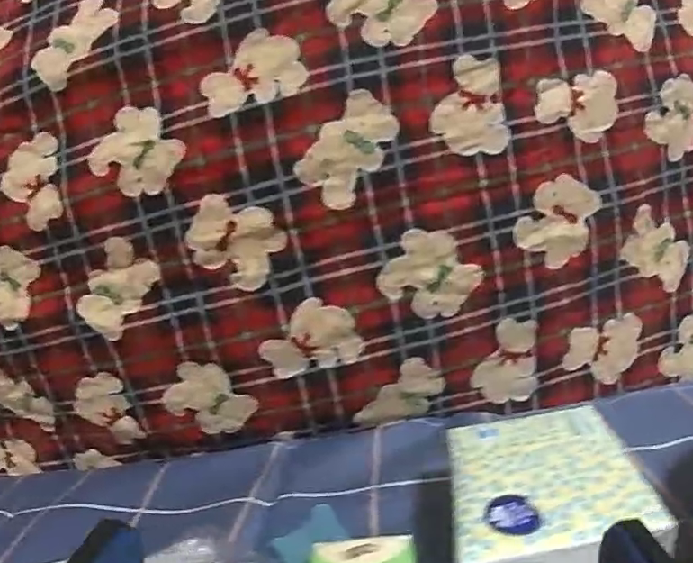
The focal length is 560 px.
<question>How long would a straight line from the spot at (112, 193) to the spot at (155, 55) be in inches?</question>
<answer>4.3</answer>
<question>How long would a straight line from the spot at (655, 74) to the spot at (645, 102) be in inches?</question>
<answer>1.1</answer>
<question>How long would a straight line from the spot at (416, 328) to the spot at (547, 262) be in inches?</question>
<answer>4.6</answer>
